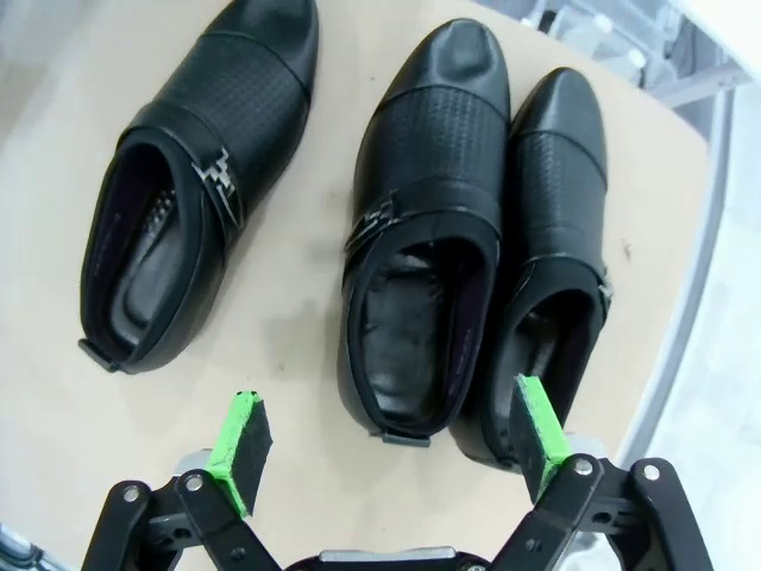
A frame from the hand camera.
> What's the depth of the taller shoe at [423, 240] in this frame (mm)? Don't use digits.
one hundred ninety-four millimetres
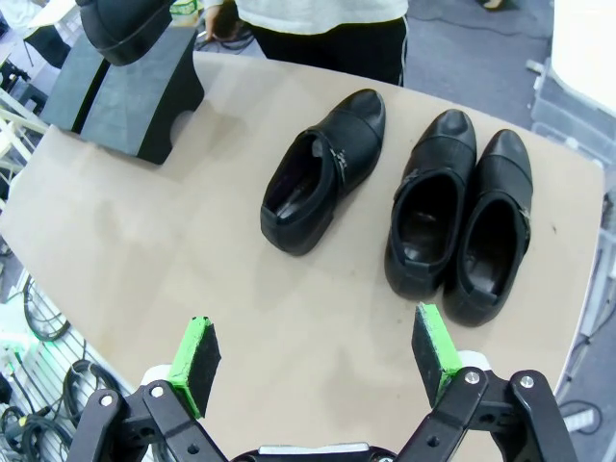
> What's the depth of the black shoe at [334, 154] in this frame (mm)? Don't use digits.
three hundred ninety-seven millimetres
